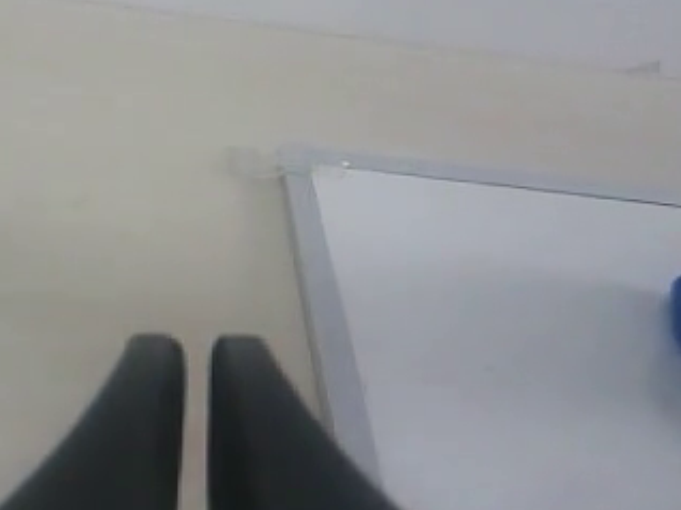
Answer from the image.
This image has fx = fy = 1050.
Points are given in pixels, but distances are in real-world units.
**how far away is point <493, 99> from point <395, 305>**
Best guess: 252 mm.

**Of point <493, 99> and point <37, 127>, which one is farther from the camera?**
I think point <493, 99>.

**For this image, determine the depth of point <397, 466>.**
Somewhere near 374 mm.

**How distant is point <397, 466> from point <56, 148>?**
Just about 236 mm.

